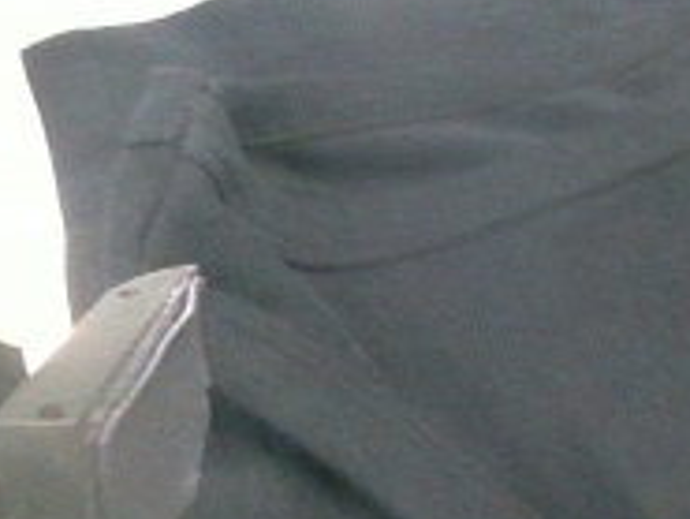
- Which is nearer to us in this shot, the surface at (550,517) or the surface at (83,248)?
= surface at (550,517)
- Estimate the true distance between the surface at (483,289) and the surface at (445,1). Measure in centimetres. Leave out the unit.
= 9.8
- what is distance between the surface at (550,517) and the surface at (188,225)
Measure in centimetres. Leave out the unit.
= 10.1
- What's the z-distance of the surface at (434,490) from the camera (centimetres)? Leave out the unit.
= 14.2
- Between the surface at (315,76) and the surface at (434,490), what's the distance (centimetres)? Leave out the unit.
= 11.7
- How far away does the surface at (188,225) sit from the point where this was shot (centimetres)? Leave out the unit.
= 18.8
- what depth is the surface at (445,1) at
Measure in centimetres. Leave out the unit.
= 22.6
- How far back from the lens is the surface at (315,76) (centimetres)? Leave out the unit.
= 21.5
